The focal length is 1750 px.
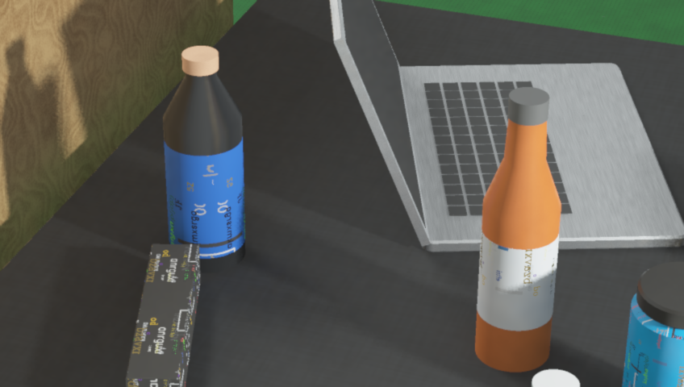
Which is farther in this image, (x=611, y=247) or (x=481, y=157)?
(x=481, y=157)

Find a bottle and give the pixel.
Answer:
[205,164]

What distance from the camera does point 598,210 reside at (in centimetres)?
157.9

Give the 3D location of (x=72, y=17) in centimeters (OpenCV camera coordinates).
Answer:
(-25.9, -17.0, 168.2)

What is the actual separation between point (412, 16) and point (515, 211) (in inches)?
27.02

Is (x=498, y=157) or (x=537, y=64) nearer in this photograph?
(x=498, y=157)

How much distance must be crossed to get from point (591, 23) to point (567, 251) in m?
1.95

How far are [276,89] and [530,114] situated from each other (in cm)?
56.5

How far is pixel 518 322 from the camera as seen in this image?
4.470 feet

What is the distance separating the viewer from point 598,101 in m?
1.76

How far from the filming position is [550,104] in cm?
175.8

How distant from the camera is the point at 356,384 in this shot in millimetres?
1371

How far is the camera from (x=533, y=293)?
135.1cm

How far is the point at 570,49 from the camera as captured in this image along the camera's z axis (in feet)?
6.22

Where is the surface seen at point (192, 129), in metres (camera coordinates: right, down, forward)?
(-0.123, -0.053, 1.440)

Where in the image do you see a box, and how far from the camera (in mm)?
(165, 318), 1382 mm

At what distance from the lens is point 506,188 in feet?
4.32

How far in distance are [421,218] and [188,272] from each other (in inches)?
8.68

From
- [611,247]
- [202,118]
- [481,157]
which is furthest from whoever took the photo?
[481,157]
